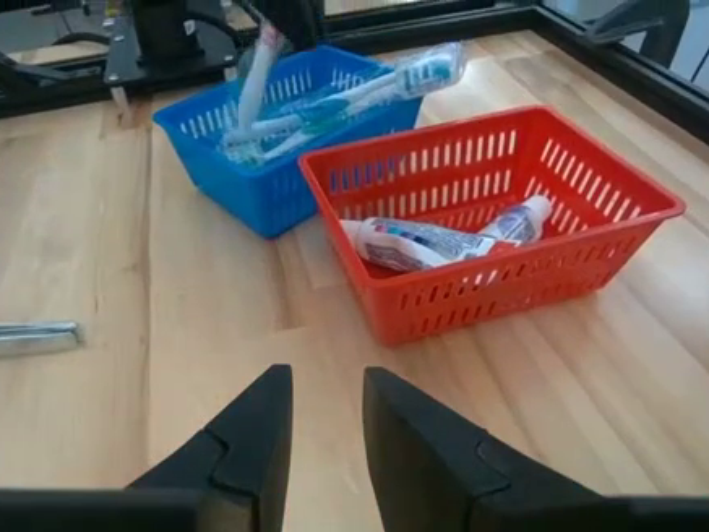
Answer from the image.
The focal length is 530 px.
<question>distance camera the red basket at (443,172)
Answer in cm. A rough figure will do. Answer in JSON.</question>
<answer>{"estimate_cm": 31}</answer>
<question>What's the sideways correction so the jaws line up with the white toothpaste tube at (408,245)? Answer in cm. A rough figure will do. Answer in JSON. Use signs: + is right.</question>
<answer>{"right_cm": 5}</answer>
<question>The red basket at (443,172): left or right of the hand? Answer in JSON.</question>
<answer>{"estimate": "right"}</answer>
<question>Work out where to send the fingers, relative to themselves, to reach the blue basket at (263,193). Answer in cm. A rough figure will do. Answer in JSON. Count right and up and forward as positive.</question>
<answer>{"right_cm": -2, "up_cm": 0, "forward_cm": 21}</answer>
